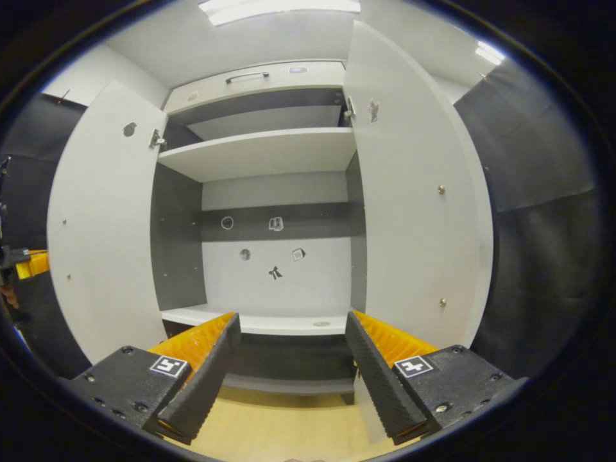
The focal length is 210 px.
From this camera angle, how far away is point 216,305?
64.6 cm

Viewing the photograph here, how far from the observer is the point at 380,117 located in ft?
0.738

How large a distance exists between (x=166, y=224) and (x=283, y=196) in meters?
0.379

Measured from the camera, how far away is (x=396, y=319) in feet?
0.694

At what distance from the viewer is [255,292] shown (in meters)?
0.666

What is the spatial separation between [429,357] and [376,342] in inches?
1.51

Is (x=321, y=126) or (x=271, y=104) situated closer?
(x=271, y=104)

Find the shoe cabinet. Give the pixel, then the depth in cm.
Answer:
(265,154), 47.4 cm

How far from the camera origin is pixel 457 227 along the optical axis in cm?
11.7

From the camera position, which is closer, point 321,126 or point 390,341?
point 390,341

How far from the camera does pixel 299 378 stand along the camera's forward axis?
476 mm

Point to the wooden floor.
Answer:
[278, 430]

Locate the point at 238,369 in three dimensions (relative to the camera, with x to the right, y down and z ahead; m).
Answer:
(-0.207, 0.494, 0.475)

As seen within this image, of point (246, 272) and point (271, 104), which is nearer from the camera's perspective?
point (271, 104)

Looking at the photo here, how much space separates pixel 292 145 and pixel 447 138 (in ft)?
1.222

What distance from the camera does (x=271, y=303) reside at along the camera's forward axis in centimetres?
66.4

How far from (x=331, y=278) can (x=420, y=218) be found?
1.711 ft

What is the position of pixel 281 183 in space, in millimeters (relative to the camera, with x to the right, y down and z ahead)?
(-86, -178, 661)

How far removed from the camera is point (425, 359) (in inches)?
2.55
